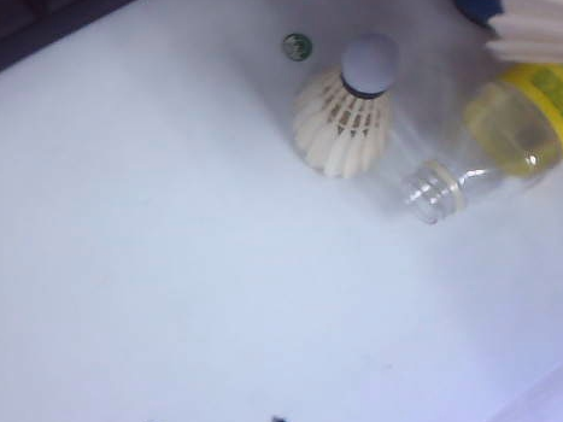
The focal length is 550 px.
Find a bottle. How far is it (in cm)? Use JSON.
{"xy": [533, 115], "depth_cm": 27.4}
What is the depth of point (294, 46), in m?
0.339
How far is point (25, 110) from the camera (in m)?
0.316
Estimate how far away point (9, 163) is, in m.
0.308
